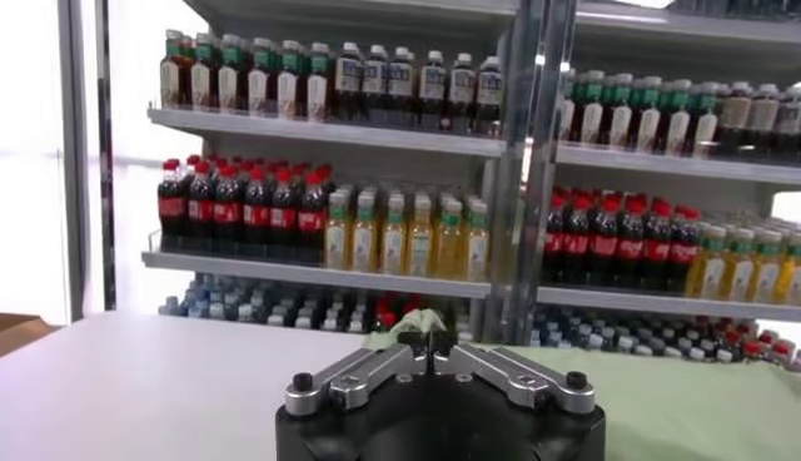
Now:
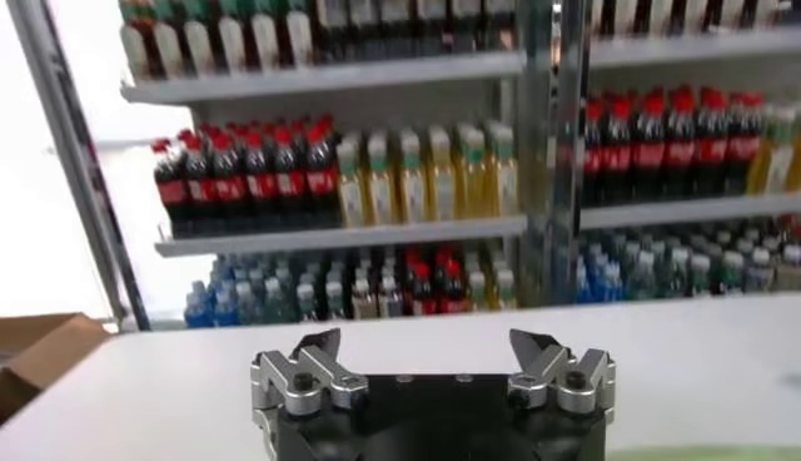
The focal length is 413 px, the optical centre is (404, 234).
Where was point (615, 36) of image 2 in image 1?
[581, 140]
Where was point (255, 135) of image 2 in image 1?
[259, 171]
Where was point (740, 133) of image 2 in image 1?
[680, 239]
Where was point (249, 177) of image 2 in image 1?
[246, 206]
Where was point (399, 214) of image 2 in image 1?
[376, 263]
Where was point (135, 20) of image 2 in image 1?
[177, 57]
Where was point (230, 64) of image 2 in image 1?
[251, 107]
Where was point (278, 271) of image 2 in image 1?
[253, 299]
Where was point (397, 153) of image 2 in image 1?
[383, 207]
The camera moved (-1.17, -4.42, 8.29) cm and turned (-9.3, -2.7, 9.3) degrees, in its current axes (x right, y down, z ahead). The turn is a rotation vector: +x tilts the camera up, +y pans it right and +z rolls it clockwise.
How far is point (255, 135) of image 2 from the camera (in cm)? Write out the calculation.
Match in image 1: (259, 171)
Lens distortion: small
Without the rotation = (259, 171) rotated by (9.3, 2.7, -9.3) degrees = (262, 126)
Shift in y = 126 - 135 = -9 px, too small to triangulate
Depth by eye ~ 96.3 cm
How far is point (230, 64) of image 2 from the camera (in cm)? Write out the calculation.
Match in image 1: (251, 107)
Lens distortion: small
Without the rotation = (251, 107) rotated by (9.3, 2.7, -9.3) degrees = (239, 59)
Shift in x = 239 - 230 = 9 px, too small to triangulate
Depth by eye ~ 89.8 cm
